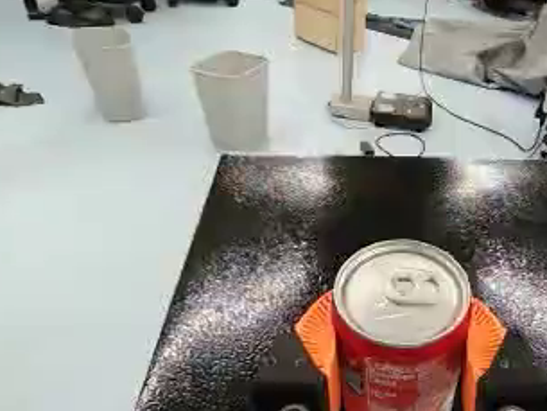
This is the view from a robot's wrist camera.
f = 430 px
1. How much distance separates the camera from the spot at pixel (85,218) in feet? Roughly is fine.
Approximately 6 ft.
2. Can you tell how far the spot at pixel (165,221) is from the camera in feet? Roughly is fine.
6 ft.
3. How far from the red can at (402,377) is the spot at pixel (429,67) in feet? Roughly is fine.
~11 ft
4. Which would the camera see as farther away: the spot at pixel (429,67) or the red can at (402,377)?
The spot at pixel (429,67) is further away.
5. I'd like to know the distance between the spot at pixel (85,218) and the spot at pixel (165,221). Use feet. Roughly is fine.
About 1 ft apart.
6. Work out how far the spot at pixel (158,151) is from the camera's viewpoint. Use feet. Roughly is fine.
Close to 7 ft.
